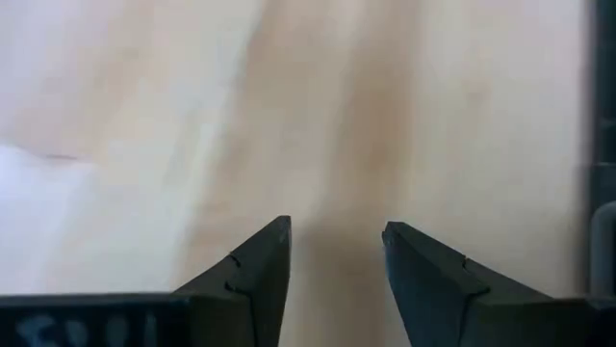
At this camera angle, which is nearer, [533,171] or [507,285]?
[507,285]

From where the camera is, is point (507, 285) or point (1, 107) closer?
point (507, 285)

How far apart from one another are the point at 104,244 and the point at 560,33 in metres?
0.22

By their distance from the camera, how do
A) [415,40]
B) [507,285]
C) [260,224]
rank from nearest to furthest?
[507,285], [260,224], [415,40]

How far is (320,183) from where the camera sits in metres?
0.12

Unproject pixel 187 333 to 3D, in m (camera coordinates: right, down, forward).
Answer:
(-0.014, 0.018, 0.036)

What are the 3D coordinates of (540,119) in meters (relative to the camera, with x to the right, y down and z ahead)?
(0.100, -0.025, 0.134)

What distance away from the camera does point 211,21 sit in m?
0.14

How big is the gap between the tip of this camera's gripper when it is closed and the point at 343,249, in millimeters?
11

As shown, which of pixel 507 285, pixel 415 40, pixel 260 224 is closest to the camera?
pixel 507 285

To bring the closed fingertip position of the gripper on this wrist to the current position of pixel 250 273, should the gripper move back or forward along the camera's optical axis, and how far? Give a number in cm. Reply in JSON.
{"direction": "back", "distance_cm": 4.4}

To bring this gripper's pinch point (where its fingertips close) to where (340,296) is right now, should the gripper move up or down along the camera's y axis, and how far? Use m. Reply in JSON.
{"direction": "down", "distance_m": 0.024}

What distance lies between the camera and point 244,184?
4.83 inches

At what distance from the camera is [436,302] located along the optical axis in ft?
0.23

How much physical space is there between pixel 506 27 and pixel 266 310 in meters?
0.16

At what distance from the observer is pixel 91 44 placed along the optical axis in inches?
5.41

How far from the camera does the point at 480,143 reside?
13.0cm

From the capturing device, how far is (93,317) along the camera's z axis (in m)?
0.04

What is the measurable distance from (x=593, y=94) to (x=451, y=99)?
0.07 metres

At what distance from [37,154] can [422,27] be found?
6.84 inches

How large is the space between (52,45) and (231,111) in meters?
0.09

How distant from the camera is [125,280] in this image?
0.369ft

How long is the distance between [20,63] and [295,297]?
0.504 ft

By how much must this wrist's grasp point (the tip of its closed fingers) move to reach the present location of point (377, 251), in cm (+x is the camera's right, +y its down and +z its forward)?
(1.5, 0.9, 0.8)

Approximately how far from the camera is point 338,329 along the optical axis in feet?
0.36

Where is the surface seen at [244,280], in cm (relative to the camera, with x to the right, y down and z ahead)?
(-1.3, 2.1, 6.2)
